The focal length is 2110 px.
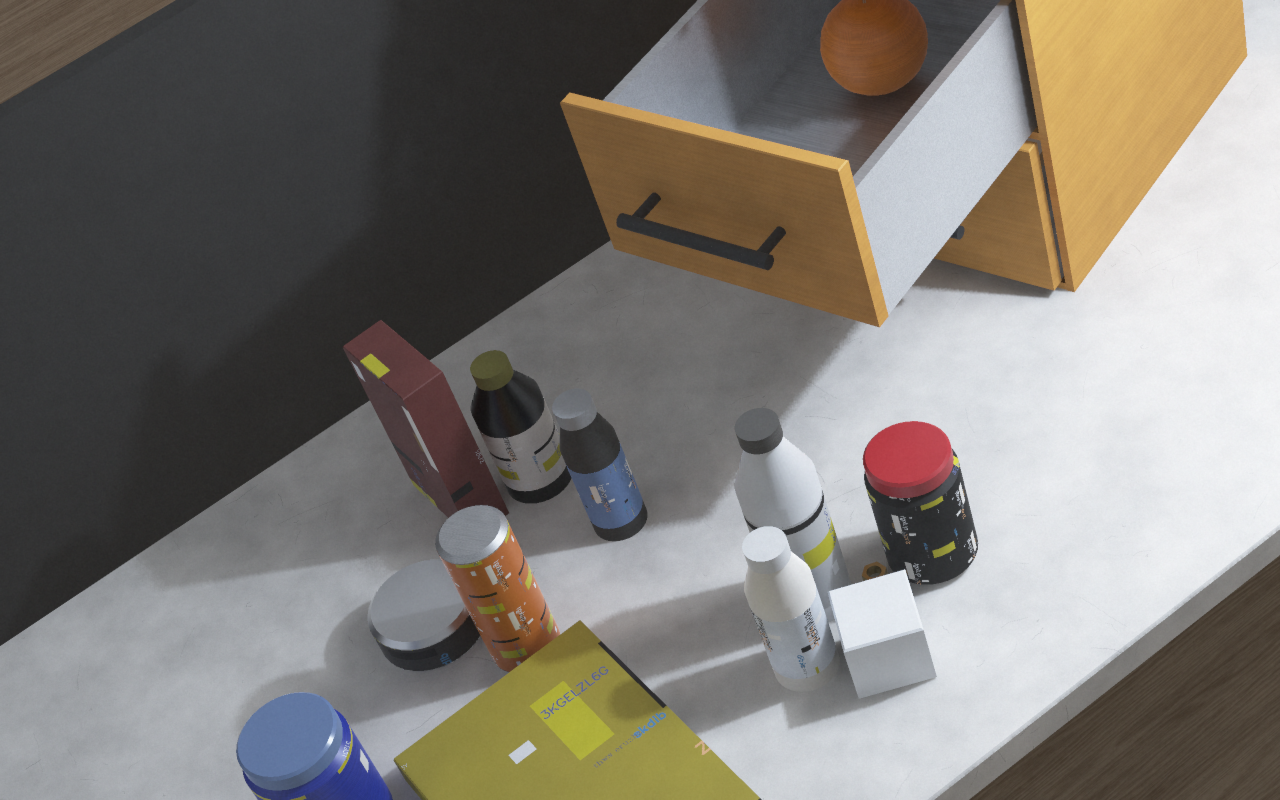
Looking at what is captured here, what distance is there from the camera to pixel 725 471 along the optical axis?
1.626m

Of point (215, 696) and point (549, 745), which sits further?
point (215, 696)

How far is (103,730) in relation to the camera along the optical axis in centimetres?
161.2

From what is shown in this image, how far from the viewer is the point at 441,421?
5.149 feet

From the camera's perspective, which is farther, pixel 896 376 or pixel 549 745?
pixel 896 376

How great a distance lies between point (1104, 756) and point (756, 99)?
105.2 cm

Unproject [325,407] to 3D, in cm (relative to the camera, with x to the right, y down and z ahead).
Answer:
(-28.6, 0.7, 192.6)

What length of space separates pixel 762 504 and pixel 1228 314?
43.0 centimetres

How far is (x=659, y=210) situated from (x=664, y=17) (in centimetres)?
46.0

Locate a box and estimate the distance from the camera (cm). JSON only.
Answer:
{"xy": [422, 421], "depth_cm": 155.8}

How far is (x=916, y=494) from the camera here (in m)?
1.426

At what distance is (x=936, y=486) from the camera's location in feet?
4.681

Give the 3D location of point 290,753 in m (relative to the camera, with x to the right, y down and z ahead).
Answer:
(-0.231, 0.234, 1.399)

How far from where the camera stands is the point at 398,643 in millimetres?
1546

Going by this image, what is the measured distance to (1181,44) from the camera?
1690mm

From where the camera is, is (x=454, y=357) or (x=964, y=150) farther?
(x=454, y=357)

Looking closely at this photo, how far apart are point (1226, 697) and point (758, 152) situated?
4.136 feet

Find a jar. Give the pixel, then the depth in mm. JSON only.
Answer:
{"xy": [306, 753], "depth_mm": 1396}

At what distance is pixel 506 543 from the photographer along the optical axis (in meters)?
1.459
